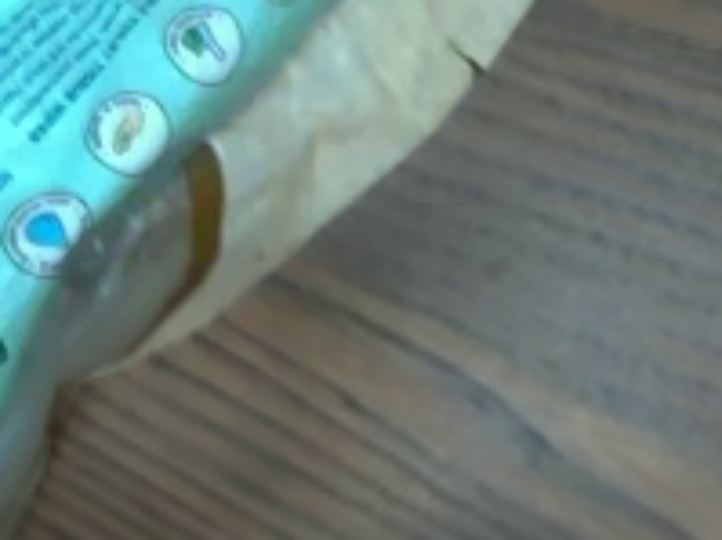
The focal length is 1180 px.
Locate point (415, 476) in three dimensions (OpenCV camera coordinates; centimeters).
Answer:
(1.0, 3.8, 21.9)

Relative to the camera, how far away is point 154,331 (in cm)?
20.7

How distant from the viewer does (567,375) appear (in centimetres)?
22.2

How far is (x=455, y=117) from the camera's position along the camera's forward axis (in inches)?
8.96

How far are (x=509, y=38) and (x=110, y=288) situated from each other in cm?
9.4

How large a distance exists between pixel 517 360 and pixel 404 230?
0.03 meters

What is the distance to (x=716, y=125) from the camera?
22.9cm

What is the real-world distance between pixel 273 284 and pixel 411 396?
0.03 meters

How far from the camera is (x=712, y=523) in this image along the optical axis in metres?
0.22

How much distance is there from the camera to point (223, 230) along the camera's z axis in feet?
0.66

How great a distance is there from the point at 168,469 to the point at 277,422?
0.02 meters

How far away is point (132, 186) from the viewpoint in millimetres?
169

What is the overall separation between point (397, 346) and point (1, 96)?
0.293 feet

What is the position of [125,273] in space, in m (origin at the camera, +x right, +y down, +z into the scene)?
(-0.039, 0.000, 0.192)

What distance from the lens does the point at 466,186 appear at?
0.741 feet

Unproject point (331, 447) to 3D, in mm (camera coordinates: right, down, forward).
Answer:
(-6, 33, 219)

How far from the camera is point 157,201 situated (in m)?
0.19
